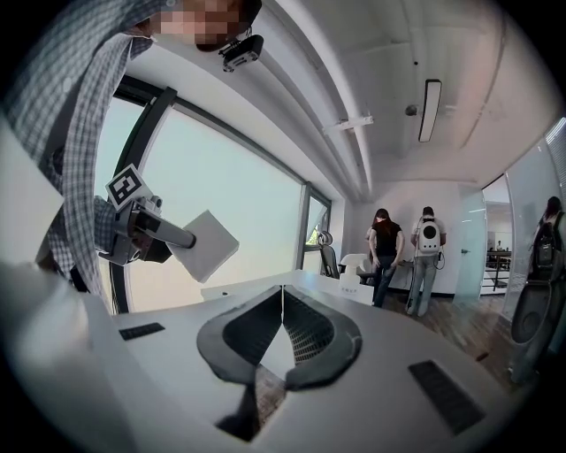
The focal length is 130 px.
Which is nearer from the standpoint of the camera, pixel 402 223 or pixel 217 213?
pixel 217 213

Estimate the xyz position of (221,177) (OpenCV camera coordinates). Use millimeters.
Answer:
(-496, -366, 969)

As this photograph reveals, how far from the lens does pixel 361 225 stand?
9.759 feet

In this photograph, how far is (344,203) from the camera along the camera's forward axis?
2344 mm

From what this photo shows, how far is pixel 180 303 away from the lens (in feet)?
2.315

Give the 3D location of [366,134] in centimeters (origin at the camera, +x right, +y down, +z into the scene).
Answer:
(77.8, -85.1, 101.0)

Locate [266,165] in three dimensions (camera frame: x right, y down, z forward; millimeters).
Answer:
(-187, -618, 1332)

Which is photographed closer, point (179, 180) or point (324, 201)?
point (179, 180)

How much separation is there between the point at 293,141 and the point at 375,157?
3.161m

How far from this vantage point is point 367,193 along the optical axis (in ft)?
8.284

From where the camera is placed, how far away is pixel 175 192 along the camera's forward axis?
719mm

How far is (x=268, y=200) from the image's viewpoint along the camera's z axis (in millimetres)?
1371

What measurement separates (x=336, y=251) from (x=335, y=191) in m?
1.054

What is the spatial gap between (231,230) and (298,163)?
0.956 metres

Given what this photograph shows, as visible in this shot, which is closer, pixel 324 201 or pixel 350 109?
pixel 350 109

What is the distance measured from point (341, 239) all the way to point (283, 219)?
50.68 inches

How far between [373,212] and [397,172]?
1185 millimetres

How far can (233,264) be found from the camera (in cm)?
107.8

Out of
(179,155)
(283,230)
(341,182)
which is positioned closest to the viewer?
(179,155)

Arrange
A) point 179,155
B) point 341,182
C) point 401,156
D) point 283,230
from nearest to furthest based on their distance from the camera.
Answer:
1. point 179,155
2. point 283,230
3. point 341,182
4. point 401,156

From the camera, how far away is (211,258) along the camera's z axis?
0.670 ft

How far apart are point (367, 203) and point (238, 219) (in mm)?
3095

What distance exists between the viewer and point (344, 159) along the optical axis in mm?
1476
